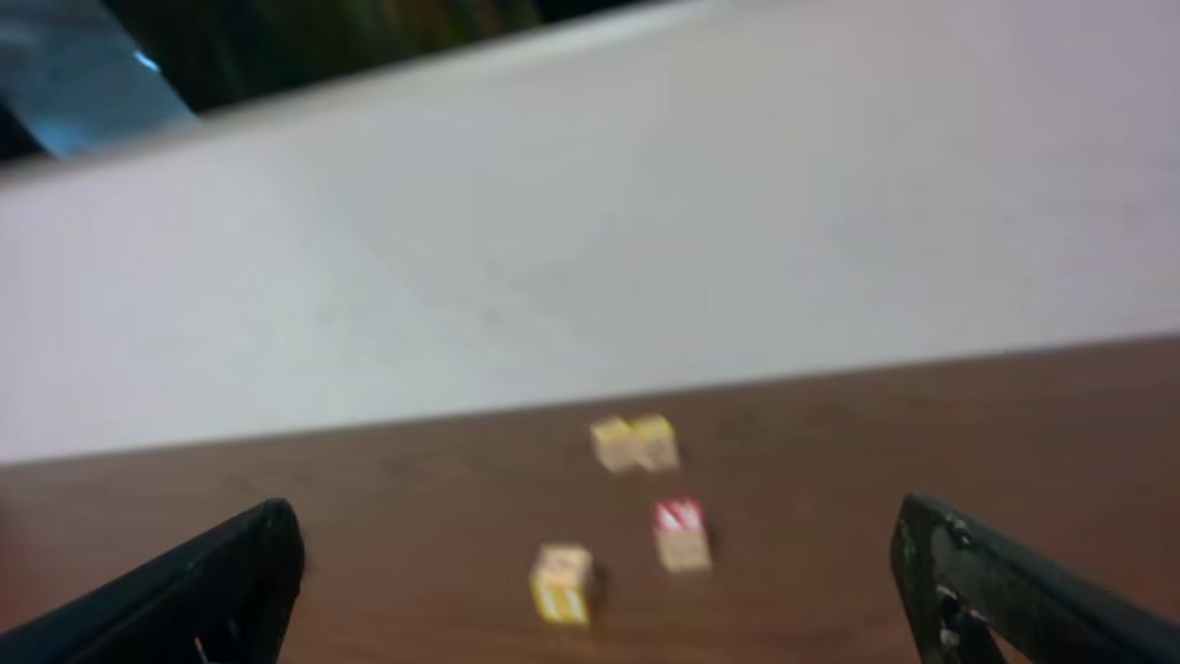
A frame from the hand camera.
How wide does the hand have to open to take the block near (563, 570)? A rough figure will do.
about 0.04 metres
